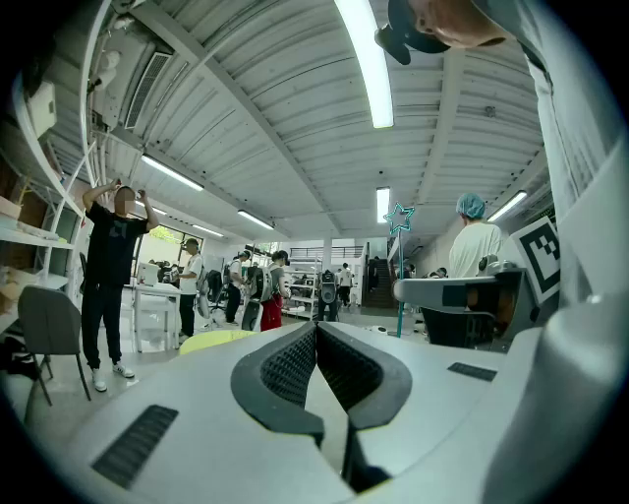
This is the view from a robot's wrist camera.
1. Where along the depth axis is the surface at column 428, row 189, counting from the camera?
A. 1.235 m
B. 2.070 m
B. 2.070 m
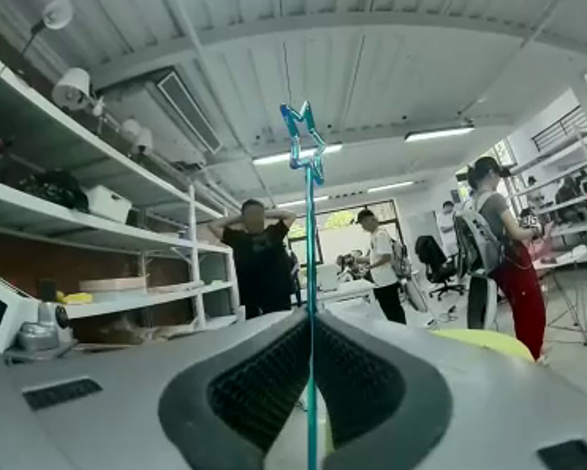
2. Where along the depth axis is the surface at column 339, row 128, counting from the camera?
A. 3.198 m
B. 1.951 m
A. 3.198 m
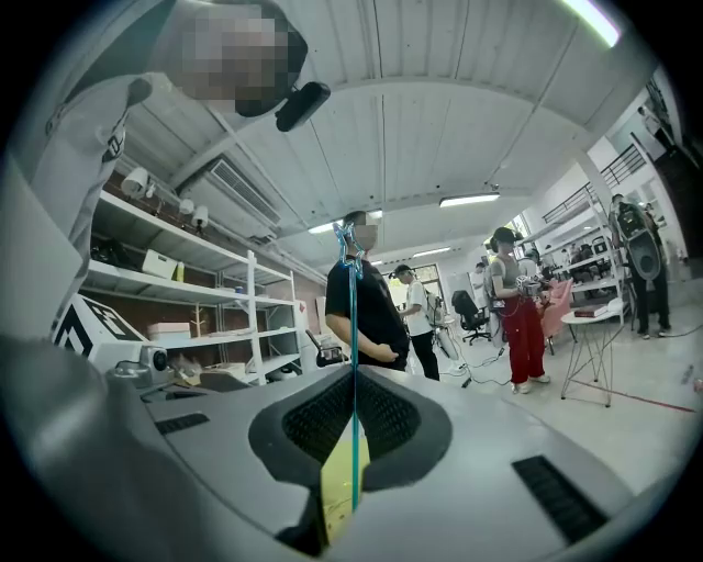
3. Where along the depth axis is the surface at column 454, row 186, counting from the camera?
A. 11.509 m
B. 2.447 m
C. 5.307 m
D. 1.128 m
B. 2.447 m
